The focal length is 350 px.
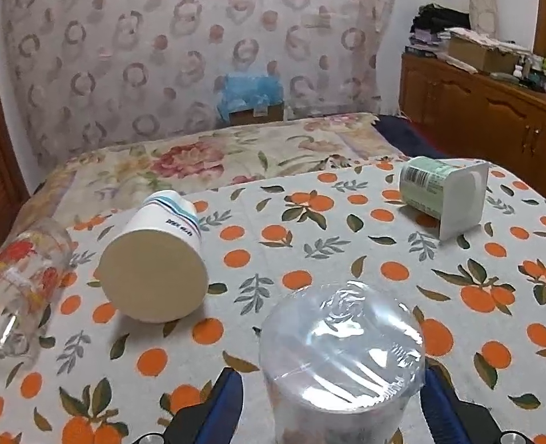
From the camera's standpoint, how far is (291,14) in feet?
5.915

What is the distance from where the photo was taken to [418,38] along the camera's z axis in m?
1.866

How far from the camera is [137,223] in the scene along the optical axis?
202mm

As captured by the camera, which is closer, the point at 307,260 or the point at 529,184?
the point at 307,260

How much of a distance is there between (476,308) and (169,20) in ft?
6.762

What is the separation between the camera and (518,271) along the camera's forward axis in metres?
0.230

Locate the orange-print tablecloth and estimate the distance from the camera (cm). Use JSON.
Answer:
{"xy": [505, 307], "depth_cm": 20.1}

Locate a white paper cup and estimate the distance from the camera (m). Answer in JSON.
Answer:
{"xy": [157, 261], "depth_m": 0.201}

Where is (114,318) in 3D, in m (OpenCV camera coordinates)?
(-0.118, 0.064, 0.231)

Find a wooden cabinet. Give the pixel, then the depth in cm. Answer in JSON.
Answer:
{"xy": [533, 136], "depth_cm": 113.1}

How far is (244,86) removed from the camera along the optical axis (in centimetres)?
194.6

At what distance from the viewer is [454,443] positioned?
0.220 feet

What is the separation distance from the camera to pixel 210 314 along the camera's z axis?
22.5cm

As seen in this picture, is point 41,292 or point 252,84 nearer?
point 41,292

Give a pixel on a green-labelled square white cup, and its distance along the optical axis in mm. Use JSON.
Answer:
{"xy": [441, 193], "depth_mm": 260}

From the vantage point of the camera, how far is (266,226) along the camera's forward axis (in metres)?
0.305

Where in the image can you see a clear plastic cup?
[341,382]

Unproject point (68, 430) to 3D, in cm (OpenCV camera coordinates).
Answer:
(-13.0, 11.3, 15.7)

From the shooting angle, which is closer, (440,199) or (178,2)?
(440,199)

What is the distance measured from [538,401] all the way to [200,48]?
82.89 inches

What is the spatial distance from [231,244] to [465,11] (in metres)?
2.510

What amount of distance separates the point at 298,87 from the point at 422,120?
2.553 ft

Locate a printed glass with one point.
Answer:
(19, 289)
